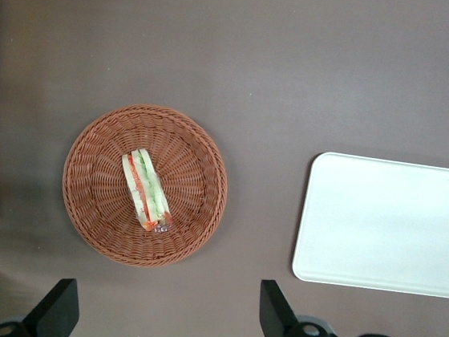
### Which side edge of the frame is the sandwich farthest from: left or right?
Right

### Starting from the middle of the photo, should the arm slide left or right to touch the sandwich?
Left

